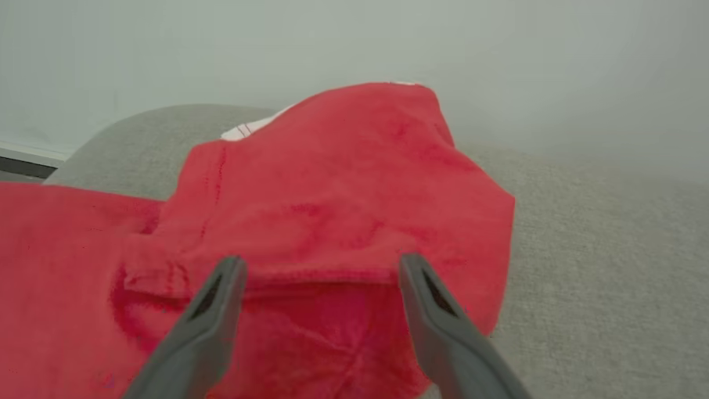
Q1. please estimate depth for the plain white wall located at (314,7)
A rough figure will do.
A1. 40 cm or so.

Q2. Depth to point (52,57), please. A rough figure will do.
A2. Close to 53 cm.

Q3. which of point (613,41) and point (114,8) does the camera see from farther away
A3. Point (114,8).

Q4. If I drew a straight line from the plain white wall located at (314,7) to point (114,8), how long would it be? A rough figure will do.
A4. Just about 26 cm.

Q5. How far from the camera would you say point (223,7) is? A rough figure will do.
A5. The camera is 42 cm from point (223,7).

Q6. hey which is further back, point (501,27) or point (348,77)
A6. Point (348,77) is the more distant one.

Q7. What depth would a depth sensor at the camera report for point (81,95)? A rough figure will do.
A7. I'd estimate 57 cm.

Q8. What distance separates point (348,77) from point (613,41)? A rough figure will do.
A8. Estimated: 25 cm.

